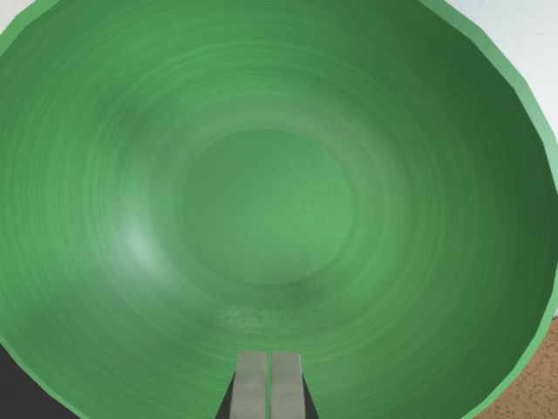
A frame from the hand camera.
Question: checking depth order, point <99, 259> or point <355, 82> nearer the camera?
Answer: Point <355, 82>

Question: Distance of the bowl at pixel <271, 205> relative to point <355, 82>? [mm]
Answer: Approx. 67 millimeters

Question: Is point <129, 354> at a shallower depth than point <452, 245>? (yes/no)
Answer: No

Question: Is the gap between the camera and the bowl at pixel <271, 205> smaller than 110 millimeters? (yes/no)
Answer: No

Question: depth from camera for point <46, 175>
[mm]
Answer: Approx. 143 millimeters

